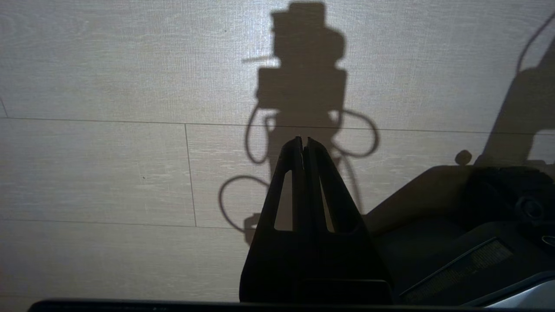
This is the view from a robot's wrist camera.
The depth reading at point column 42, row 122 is 45.1 centimeters.
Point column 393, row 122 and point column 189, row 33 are 33.0 centimeters apart.
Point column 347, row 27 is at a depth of 38.5 centimeters.
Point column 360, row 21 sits 38.2 centimeters from the camera.
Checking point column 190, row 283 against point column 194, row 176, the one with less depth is point column 194, row 176.
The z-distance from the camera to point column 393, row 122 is 43.6 centimeters.
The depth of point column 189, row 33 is 39.2 centimeters.
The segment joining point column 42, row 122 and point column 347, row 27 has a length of 49.8 centimeters.
